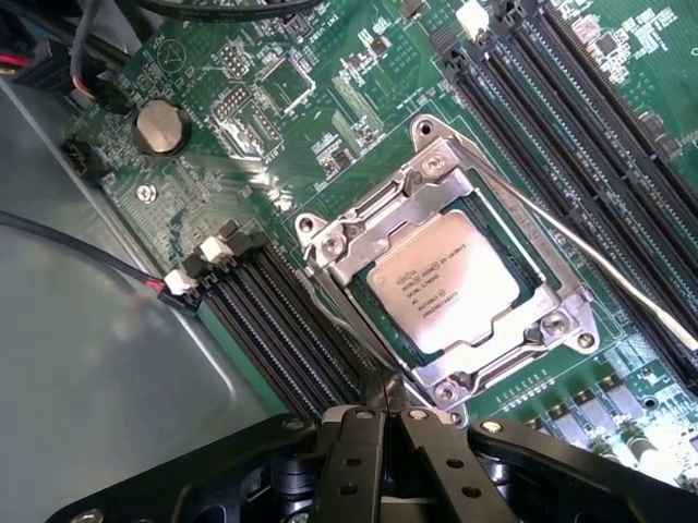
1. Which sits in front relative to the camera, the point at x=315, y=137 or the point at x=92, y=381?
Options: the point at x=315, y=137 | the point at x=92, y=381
the point at x=92, y=381
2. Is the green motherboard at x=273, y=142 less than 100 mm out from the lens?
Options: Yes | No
No
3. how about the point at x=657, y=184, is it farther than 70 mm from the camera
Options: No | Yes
Yes
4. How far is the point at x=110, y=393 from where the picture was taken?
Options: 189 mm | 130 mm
130 mm
